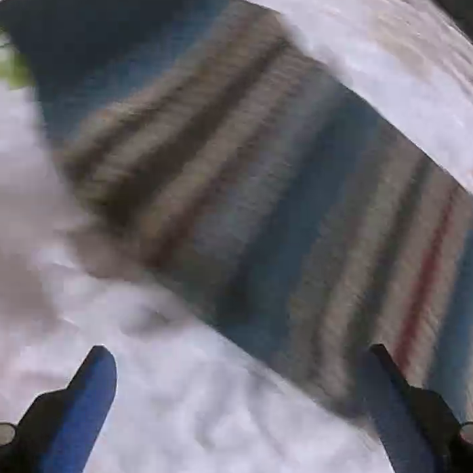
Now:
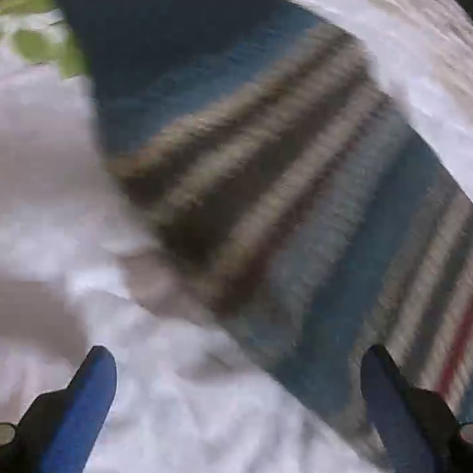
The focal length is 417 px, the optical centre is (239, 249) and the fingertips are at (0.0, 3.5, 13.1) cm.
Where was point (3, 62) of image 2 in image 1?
out of view
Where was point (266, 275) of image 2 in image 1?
[198, 234]
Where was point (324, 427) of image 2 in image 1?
[272, 375]
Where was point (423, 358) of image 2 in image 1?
[380, 305]
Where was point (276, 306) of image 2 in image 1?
[210, 262]
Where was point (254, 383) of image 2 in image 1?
[194, 334]
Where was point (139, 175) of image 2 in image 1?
[78, 161]
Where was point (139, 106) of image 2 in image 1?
[74, 103]
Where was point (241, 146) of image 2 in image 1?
[166, 124]
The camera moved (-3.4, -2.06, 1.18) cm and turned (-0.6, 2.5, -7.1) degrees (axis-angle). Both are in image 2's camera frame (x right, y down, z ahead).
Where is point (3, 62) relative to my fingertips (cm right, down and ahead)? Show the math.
In image 1: out of view, so can't triangulate
Estimated depth ≈ 13.6 cm
Right of the camera ≈ -9.5 cm
Down from the camera ≈ -7.5 cm
From the fingertips = (right, down, depth) − fingertips = (-9.5, -7.5, 13.6) − (0.0, 3.5, 13.1) = (-9.5, -11.0, 0.5) cm
If I closed now, would that point be between the fingertips? no
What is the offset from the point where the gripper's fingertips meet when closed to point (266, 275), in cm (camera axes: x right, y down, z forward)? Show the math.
In image 1: (198, 234)
Lens distortion: small
With the camera's turn undone = (198, 234) rotated by (0.6, -2.5, 7.1) degrees = (182, 223)
Parallax in x = 182 − 266 = -84 px
Pixels from centre = 182 − 239 = -57 px
Depth = (focal length × move right − pixels from centre × move ahead) ÷ parallax = (417 × (-3.4) − (-57) × 1.18) ÷ (-84) = (-1417.8 − (-67.26)) ÷ (-84) = -1350.54 ÷ (-84) = 16.1 cm
Right of the camera = (x − centre x) × depth ÷ focal length = (266 − 239) × 16.1 ÷ 417 = 1.0 cm
Down from the camera = (y − centre y) × depth ÷ focal length = (275 − 249) × 16.1 ÷ 417 = 1.0 cm
From the fingertips = (right, down, depth) − fingertips = (1.0, 1.0, 16.1) − (0.0, 3.5, 13.1) = (1.0, -2.5, 3.0) cm
If I closed now, would that point be between the fingertips? no
